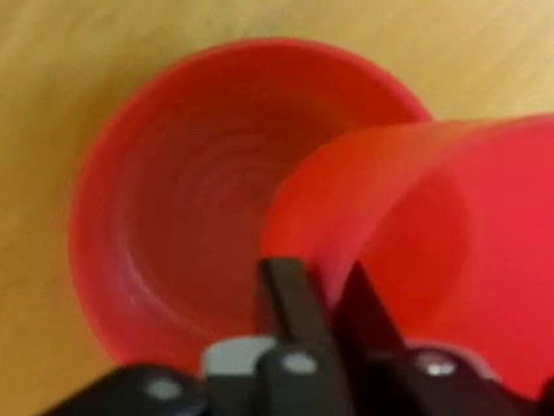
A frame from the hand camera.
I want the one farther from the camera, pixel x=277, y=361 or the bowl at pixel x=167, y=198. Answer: The bowl at pixel x=167, y=198
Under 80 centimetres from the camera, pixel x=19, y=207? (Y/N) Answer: Y
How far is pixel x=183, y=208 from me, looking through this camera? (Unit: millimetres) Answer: 327 millimetres
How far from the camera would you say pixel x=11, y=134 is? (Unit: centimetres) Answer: 31.9 centimetres
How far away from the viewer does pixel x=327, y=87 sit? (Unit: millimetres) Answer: 302 millimetres
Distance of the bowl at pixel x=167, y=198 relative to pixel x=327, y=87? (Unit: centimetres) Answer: 6.6 centimetres
